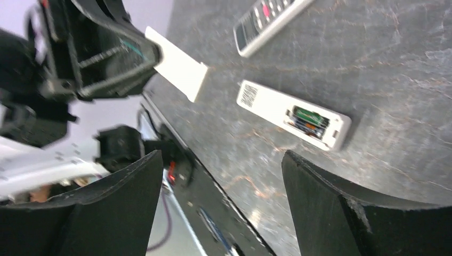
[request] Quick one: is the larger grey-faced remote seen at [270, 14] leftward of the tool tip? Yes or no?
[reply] No.
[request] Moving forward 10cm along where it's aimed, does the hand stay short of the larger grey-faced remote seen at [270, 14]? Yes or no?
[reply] Yes.
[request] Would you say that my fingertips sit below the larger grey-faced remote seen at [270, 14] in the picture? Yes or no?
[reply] Yes.
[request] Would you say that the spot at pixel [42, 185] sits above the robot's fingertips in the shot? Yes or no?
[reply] No.
